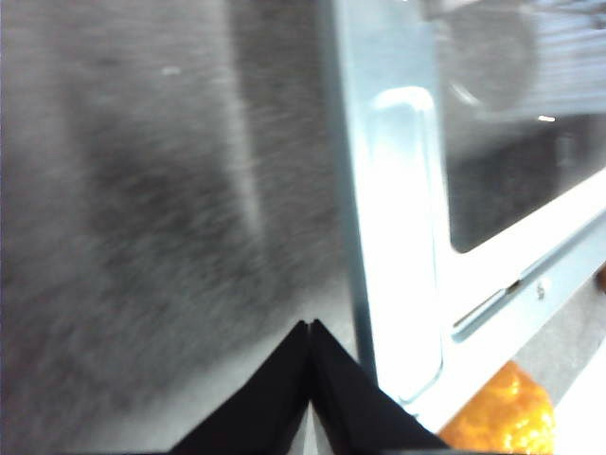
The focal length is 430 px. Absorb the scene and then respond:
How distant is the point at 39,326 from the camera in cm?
9.1

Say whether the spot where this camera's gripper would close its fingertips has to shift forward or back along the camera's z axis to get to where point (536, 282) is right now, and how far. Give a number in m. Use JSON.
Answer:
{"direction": "forward", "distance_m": 0.028}

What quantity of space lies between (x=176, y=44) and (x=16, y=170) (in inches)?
1.79

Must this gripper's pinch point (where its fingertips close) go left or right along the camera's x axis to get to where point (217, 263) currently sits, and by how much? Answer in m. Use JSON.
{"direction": "left", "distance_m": 0.026}

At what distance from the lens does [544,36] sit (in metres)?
0.222

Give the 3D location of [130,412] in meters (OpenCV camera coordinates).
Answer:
(-0.044, 0.045, 0.105)

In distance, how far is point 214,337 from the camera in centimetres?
11.8

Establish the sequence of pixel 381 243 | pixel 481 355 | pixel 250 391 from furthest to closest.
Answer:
pixel 481 355 → pixel 381 243 → pixel 250 391

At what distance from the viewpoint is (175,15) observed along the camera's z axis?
103 mm

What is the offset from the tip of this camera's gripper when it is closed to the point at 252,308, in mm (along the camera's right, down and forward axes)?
(-18, -6, 2)

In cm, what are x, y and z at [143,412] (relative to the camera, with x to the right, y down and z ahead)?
(-4.1, 4.6, 10.7)

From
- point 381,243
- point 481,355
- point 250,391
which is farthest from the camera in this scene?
point 481,355

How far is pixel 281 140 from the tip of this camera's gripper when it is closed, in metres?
0.056

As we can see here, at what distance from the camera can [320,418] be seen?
0.092m

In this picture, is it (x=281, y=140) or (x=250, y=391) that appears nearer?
(x=250, y=391)

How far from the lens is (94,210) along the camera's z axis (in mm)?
95

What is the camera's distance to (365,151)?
10.7 centimetres

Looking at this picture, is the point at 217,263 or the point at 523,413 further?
the point at 523,413

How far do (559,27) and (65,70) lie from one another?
24.4 cm

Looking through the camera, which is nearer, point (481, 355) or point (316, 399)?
point (316, 399)

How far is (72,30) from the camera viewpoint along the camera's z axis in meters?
0.089

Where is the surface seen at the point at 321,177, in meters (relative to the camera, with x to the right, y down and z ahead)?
(0.004, -0.016, 0.138)

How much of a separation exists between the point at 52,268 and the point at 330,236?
0.080 meters

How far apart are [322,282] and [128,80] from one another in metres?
0.081

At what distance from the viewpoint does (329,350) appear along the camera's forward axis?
3.90 inches

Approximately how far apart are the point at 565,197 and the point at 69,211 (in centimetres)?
17.3

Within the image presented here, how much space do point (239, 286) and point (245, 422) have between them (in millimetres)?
51
